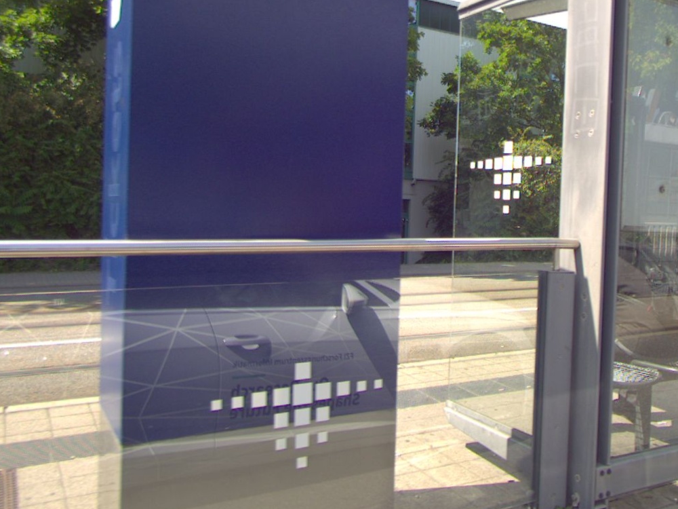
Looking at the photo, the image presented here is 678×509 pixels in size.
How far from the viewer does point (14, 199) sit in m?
14.6

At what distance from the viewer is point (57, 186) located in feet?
48.3

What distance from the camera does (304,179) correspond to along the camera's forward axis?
6.96 ft

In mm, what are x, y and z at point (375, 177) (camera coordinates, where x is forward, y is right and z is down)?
(2251, 124, -251)

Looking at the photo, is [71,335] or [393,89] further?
[71,335]

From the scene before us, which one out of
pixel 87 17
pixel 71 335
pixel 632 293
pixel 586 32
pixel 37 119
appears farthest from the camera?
pixel 37 119

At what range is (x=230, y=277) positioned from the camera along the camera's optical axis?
6.70ft

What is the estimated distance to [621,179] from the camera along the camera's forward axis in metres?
2.49

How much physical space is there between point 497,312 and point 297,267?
22.1ft

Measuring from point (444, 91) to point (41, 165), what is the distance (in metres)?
14.1

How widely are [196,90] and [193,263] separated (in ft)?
1.59

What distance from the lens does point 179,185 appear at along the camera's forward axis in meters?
1.97

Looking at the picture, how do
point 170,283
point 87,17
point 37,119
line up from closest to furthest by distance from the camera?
point 170,283 → point 87,17 → point 37,119

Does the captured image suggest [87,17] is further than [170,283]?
Yes

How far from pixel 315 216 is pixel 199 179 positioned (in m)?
0.39

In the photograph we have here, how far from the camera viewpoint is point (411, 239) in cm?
215

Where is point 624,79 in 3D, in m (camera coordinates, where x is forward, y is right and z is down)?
(2.46, 1.10, -0.64)

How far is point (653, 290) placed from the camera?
306 cm

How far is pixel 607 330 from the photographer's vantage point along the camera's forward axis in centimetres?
311

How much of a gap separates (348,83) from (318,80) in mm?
103

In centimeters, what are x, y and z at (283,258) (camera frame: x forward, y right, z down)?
(211, -17, 1)

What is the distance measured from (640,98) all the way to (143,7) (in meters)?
1.84

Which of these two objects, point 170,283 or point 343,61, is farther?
point 343,61
